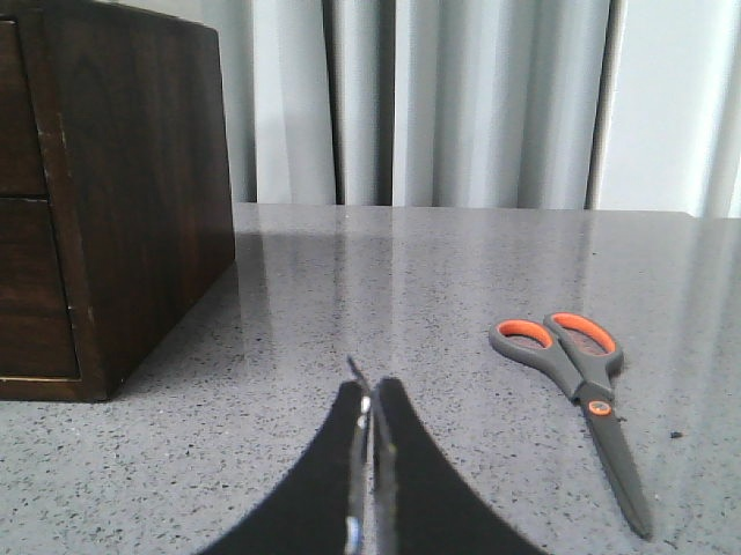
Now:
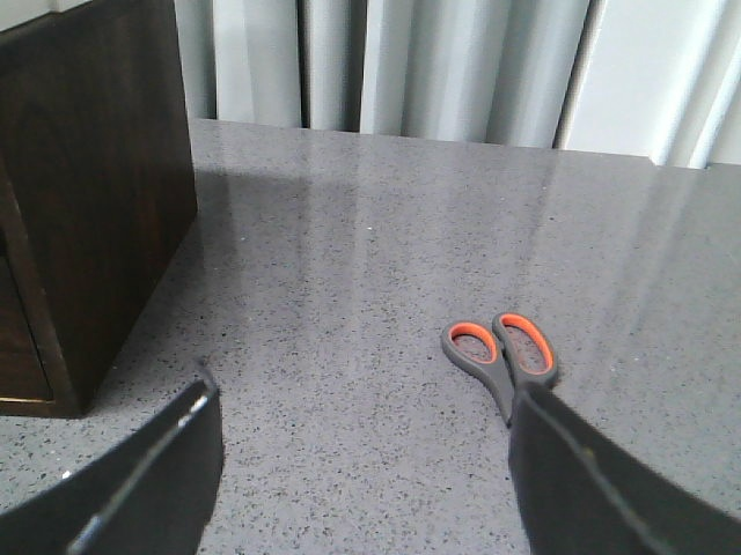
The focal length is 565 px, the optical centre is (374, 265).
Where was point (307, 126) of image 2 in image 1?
[341, 203]
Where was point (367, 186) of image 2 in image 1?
[402, 238]
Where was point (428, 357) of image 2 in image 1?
[477, 352]
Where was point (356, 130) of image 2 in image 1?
[388, 204]
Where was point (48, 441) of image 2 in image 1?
[69, 420]
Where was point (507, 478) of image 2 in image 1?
[581, 446]
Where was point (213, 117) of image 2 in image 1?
[253, 200]
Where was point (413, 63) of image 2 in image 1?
[440, 137]
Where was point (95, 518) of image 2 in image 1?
on the gripper
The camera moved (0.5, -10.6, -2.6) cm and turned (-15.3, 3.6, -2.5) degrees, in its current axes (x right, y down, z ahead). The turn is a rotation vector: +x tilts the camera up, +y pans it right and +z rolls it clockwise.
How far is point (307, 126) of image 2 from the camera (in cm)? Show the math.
Match in image 1: (341, 203)
Lens distortion: small
Corrected for the turn = (341, 203) rotated by (15.3, -3.6, 2.5) degrees = (308, 39)
Disparity in y = 39 - 126 = -87 px
Pixels from centre = 39 - 265 = -226 px
Depth = (focal length × move down - pixels from centre × move ahead) / disparity = (565 × (-10.6) - (-226) × (-2.6)) / (-87) = (-5989 - 587.6) / (-87) = -6576.6 / (-87) = 75.6 cm
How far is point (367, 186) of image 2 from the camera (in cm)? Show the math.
Match in image 1: (402, 238)
Lens distortion: small
Corrected for the turn = (402, 238) rotated by (15.3, -3.6, 2.5) degrees = (371, 82)
Disparity in y = 82 - 186 = -104 px
Pixels from centre = 82 - 265 = -183 px
Depth = (focal length × move down - pixels from centre × move ahead) / disparity = (565 × (-10.6) - (-183) × (-2.6)) / (-104) = (-5989 - 475.8) / (-104) = -6464.8 / (-104) = 62.2 cm
